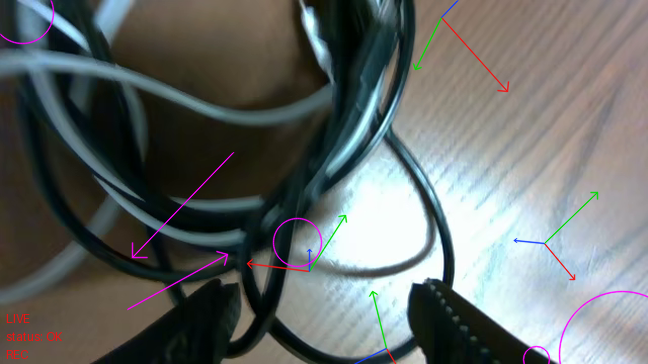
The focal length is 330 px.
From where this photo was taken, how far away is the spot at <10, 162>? 105 millimeters or so.
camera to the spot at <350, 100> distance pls Maybe 91 millimeters.
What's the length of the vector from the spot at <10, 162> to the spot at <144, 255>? Just about 51 millimeters.
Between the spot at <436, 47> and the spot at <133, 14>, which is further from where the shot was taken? The spot at <436, 47> is more distant.
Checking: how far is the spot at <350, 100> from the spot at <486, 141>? Best guess: 77 millimeters.
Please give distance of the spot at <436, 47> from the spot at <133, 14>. Around 106 millimeters, point to point.
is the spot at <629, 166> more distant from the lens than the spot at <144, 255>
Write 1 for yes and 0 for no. 1
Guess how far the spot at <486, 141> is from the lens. It's 138 millimeters away.
